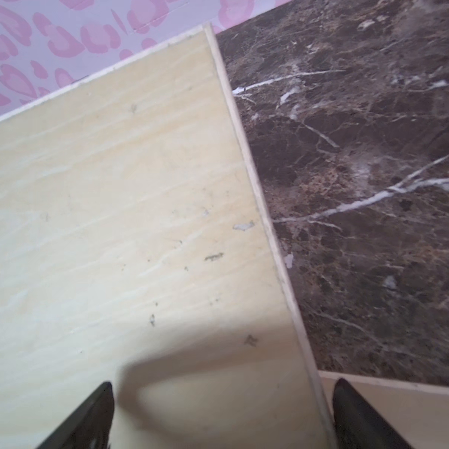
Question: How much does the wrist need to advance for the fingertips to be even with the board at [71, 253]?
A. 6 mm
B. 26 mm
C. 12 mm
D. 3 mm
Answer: B.

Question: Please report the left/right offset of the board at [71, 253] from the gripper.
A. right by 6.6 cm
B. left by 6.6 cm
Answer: B.

